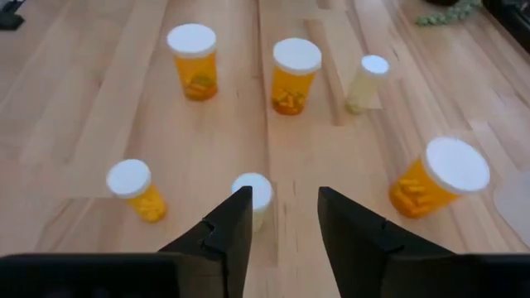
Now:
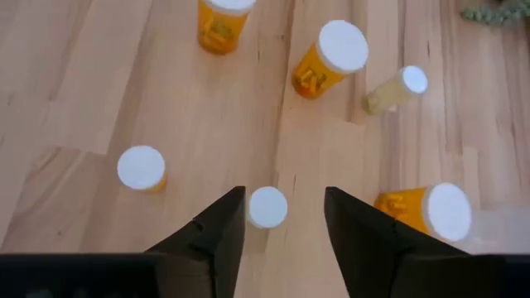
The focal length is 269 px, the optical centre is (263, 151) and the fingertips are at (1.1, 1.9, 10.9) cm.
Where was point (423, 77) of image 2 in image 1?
[383, 60]
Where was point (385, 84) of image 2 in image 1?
[355, 81]
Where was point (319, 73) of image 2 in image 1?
[294, 92]
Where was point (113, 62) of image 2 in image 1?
[117, 125]
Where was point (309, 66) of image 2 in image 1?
[284, 89]
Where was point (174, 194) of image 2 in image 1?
[175, 220]
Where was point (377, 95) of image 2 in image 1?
[354, 95]
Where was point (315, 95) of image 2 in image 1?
[296, 110]
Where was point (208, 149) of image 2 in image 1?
[203, 175]
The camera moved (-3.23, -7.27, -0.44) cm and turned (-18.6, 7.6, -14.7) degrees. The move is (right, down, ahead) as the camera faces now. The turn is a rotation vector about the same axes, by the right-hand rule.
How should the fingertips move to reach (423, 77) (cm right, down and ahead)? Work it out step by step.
In image 1: (383, 60)
Lens distortion: small
Without the rotation = (383, 60) rotated by (18.6, -7.6, 14.7) degrees = (390, -8)
Shift in y = -8 - 77 = -85 px
Pixels from centre = -8 - 151 = -159 px
Depth = (focal length × move down - pixels from centre × move ahead) / shift = (269 × (-7.27) - (-159) × (-0.44)) / (-85) = (-1955.63 - 69.96) / (-85) = -2025.59 / (-85) = 23.8 cm
Right of the camera ≈ 14.3 cm
Down from the camera ≈ -6.7 cm
Offset = (right, down, depth) - fingertips = (14.3, -6.7, 23.8) - (1.1, 1.9, 10.9) = (13.2, -8.6, 12.9) cm
Between the fingers? no
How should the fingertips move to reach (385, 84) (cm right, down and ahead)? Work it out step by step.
In image 1: (355, 81)
Lens distortion: small
Without the rotation = (355, 81) rotated by (18.6, -7.6, 14.7) degrees = (354, 7)
Shift in y = 7 - 84 = -77 px
Pixels from centre = 7 - 151 = -144 px
Depth = (focal length × move down - pixels from centre × move ahead) / shift = (269 × (-7.27) - (-144) × (-0.44)) / (-77) = (-1955.63 - 63.36) / (-77) = -2018.99 / (-77) = 26.2 cm
Right of the camera = (x - centre x) × depth / focal length = (385 - 263) × 26.2 / 269 = 11.9 cm
Down from the camera = (y - centre y) × depth / focal length = (84 - 151) × 26.2 / 269 = -6.5 cm
Offset = (right, down, depth) - fingertips = (11.9, -6.5, 26.2) - (1.1, 1.9, 10.9) = (10.8, -8.4, 15.3) cm
Between the fingers? no
